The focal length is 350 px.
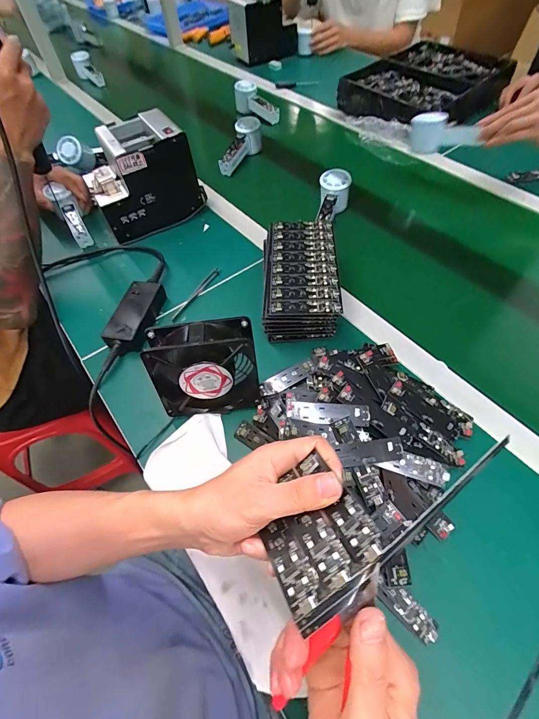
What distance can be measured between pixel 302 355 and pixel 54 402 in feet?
2.174

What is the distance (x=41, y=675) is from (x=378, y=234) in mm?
769

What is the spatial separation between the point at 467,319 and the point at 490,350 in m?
0.083

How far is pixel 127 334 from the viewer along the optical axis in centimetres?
50.7

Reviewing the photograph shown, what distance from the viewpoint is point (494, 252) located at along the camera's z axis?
3.137ft

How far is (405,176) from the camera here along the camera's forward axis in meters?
0.886

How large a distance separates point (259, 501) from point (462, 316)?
701 millimetres

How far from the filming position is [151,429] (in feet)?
1.491

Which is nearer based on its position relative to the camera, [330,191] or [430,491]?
[430,491]

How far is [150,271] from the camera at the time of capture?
61.4 centimetres

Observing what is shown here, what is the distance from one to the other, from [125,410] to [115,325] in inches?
5.19

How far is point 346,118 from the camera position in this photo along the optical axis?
2.934 ft

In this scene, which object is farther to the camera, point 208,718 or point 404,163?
point 404,163

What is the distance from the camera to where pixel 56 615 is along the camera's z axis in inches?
13.06

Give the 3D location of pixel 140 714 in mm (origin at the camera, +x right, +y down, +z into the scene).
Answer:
(-107, 294, 292)

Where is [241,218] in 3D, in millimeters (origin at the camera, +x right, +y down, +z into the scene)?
(-60, -303, 759)

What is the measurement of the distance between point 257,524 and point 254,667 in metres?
0.162

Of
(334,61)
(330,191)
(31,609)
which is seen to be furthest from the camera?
(334,61)

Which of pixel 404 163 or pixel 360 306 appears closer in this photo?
pixel 360 306

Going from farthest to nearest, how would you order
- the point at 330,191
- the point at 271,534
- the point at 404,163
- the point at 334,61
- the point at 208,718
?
the point at 334,61, the point at 404,163, the point at 330,191, the point at 208,718, the point at 271,534

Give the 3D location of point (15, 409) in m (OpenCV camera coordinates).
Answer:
(-0.578, 0.115, 0.805)

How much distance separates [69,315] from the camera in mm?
602

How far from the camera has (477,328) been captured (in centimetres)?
76.9
